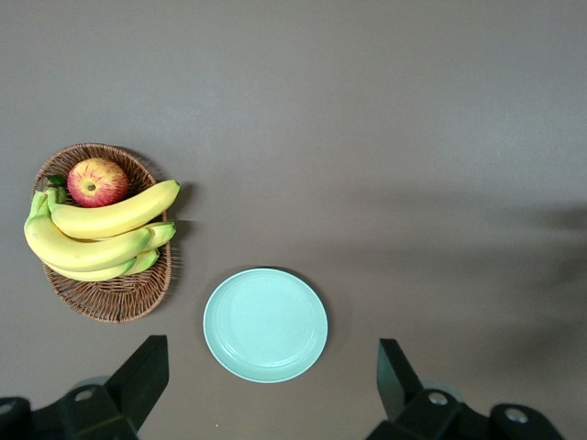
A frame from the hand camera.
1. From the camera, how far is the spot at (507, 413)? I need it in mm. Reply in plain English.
96 millimetres from the camera.
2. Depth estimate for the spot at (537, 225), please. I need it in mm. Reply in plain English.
The spot at (537, 225) sits about 541 millimetres away.
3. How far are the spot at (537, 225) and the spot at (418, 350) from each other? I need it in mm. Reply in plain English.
271 millimetres or so.
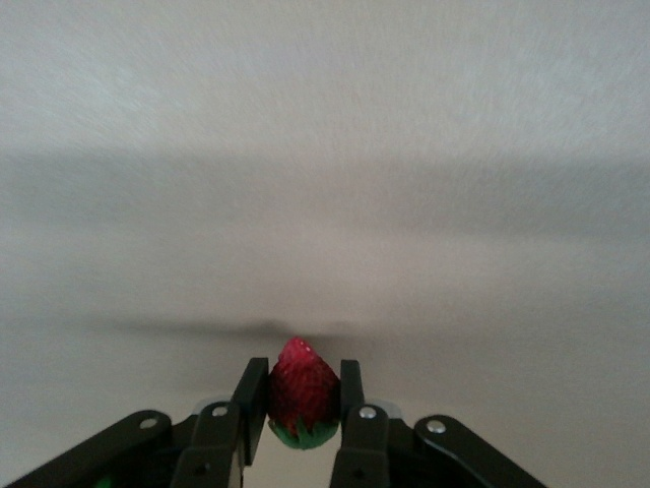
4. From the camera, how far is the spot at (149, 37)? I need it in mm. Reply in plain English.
146 millimetres from the camera.
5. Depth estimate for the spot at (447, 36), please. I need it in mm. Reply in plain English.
The spot at (447, 36) sits about 141 millimetres away.
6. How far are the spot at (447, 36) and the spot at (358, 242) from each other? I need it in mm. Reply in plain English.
83 millimetres or so.
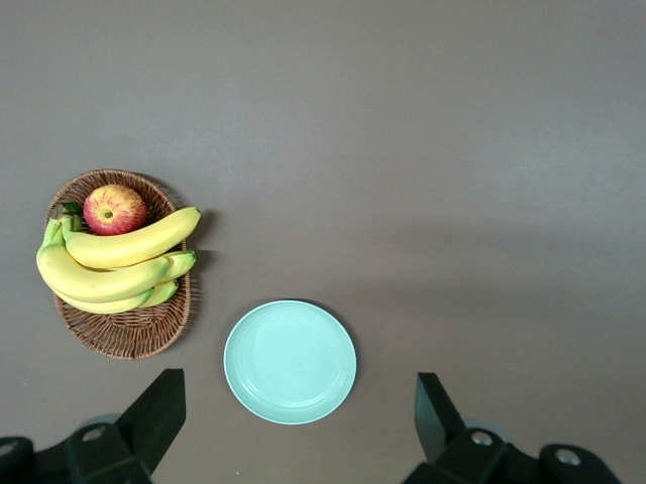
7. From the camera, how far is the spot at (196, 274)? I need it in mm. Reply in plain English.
590 millimetres from the camera.
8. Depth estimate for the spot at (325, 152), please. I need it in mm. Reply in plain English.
The spot at (325, 152) sits about 556 millimetres away.
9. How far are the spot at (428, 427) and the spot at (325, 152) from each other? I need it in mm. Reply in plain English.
467 millimetres or so.
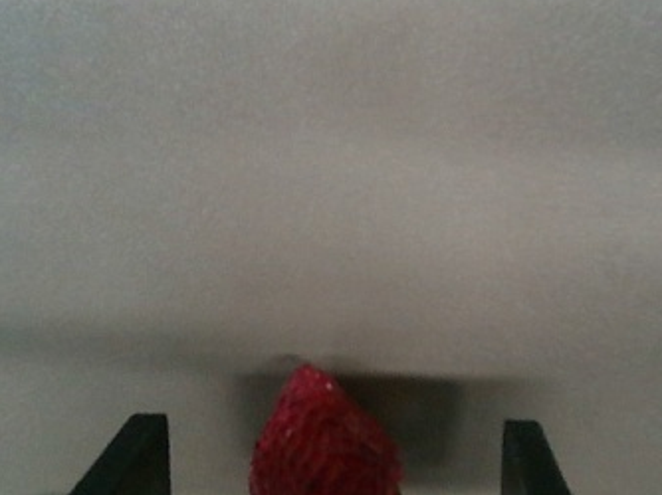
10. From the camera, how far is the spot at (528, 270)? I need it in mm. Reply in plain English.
153 millimetres from the camera.
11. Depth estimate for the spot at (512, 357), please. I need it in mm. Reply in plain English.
The spot at (512, 357) sits about 160 millimetres away.
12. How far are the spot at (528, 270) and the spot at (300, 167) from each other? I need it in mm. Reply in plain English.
50 millimetres or so.
